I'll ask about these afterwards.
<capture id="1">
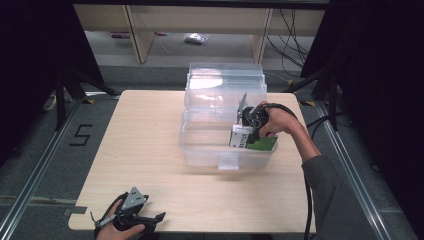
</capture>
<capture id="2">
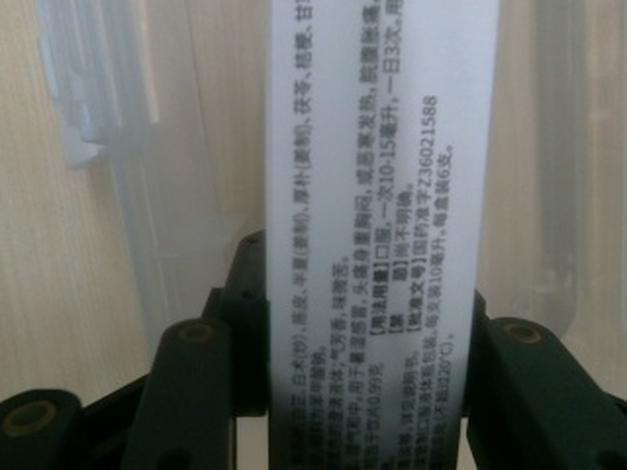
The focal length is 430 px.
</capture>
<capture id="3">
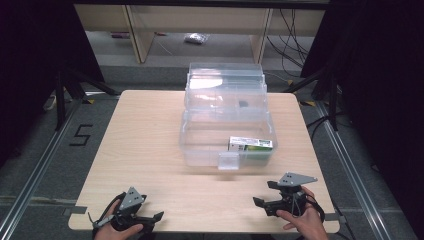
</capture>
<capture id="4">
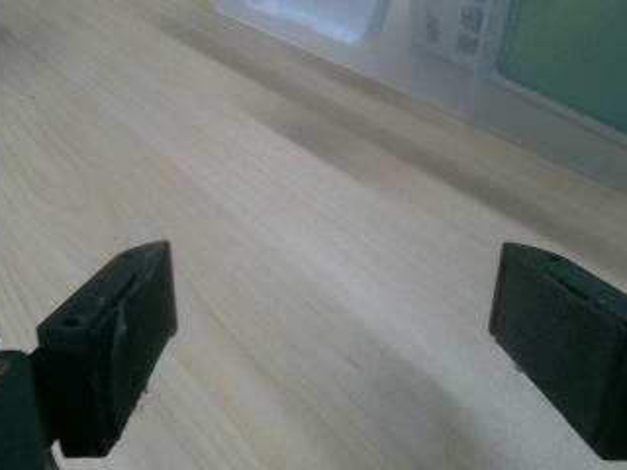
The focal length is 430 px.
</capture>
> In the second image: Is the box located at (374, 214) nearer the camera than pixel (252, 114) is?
Yep
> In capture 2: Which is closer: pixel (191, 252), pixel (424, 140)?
pixel (424, 140)
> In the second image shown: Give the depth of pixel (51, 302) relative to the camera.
0.208 metres or so.
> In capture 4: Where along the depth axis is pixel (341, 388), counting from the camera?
Somewhere near 0.145 metres.
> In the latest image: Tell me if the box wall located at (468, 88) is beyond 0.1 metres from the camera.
Yep
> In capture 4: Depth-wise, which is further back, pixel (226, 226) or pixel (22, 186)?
The more distant is pixel (22, 186).
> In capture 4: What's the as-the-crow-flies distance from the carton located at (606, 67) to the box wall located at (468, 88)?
I get 0.056 metres.
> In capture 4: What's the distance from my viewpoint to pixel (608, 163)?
Roughly 0.176 metres.
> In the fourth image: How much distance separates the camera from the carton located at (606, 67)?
Looks like 0.170 metres.
